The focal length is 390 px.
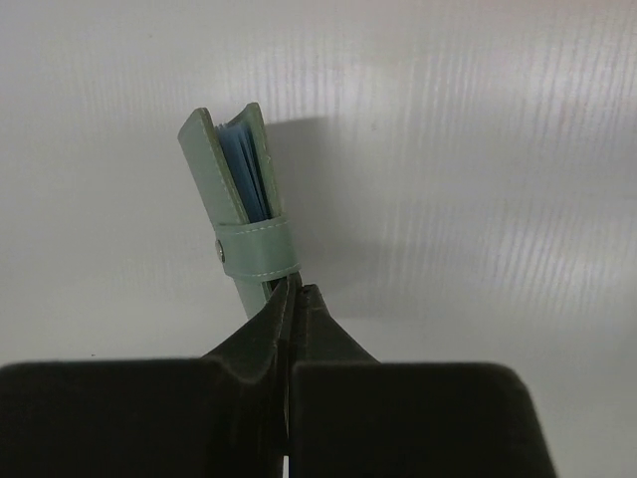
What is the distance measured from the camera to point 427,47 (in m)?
0.169

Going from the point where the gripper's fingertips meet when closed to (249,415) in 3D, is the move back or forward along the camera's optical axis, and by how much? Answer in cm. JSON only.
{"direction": "back", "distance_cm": 10.1}

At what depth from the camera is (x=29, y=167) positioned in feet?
0.751

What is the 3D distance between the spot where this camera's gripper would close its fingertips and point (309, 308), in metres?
0.037

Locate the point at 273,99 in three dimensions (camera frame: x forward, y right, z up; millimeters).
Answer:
(189, -23, 70)

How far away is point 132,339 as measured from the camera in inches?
9.85

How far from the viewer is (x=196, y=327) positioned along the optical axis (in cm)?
23.7

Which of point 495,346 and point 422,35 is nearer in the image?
point 422,35

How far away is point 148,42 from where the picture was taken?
0.633 feet

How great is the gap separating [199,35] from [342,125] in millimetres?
82

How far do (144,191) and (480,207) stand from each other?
0.178m

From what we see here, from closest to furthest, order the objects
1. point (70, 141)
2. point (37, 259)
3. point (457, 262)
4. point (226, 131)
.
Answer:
point (226, 131) < point (457, 262) < point (70, 141) < point (37, 259)

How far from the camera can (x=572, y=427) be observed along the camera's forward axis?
0.674 feet

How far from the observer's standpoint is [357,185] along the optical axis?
7.57 inches

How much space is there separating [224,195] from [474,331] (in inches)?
5.68

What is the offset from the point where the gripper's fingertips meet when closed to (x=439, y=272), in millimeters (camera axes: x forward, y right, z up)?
(47, 66, 4)

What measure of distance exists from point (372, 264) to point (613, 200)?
11.2 cm

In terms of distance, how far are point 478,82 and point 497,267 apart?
87 millimetres

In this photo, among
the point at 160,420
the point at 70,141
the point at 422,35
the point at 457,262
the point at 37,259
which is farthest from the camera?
the point at 37,259

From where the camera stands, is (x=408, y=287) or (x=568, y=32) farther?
(x=408, y=287)

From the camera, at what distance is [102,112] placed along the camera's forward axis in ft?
0.686

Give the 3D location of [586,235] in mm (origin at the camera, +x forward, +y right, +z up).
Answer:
(177, 122, 4)

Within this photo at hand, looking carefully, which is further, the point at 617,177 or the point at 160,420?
the point at 617,177

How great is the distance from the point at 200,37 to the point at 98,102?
0.227ft

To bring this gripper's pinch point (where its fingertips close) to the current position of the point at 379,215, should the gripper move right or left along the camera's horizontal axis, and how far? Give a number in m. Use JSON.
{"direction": "right", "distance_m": 0.036}

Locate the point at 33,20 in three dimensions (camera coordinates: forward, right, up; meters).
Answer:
(0.202, -0.150, 0.117)

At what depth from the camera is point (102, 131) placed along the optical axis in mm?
212
